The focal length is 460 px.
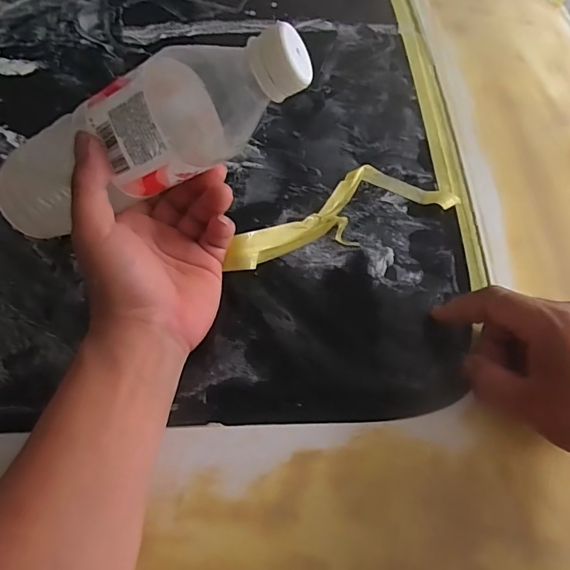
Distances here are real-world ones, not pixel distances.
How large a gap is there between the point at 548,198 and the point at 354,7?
1.011 feet

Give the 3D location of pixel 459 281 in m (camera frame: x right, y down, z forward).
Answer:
(0.127, -0.003, 0.333)

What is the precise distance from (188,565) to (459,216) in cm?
30.3

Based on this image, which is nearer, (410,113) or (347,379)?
(347,379)

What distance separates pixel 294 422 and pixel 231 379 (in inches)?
1.88

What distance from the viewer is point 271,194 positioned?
1.202 ft

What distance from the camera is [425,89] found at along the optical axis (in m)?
0.44

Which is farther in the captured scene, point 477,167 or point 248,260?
point 477,167

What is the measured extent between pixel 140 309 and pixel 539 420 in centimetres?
22.4

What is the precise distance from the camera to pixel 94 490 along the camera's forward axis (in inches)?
8.47

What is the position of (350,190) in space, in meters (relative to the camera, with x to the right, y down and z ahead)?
(0.052, -0.075, 0.366)

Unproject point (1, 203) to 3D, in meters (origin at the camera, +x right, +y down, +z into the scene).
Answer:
(-0.187, -0.054, 0.297)

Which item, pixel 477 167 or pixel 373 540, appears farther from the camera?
pixel 477 167

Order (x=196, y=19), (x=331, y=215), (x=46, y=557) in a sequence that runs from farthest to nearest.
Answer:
(x=196, y=19)
(x=331, y=215)
(x=46, y=557)

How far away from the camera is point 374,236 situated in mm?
348

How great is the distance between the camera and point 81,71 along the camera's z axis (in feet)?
1.49

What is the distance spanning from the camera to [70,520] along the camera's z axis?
0.673 ft

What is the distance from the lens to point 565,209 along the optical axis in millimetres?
381

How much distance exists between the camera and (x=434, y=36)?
491 mm

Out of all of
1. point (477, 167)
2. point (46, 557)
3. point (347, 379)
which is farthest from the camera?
point (477, 167)

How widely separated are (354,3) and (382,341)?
0.41 meters

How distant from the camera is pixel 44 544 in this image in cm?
19.6

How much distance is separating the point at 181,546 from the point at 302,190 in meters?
0.26
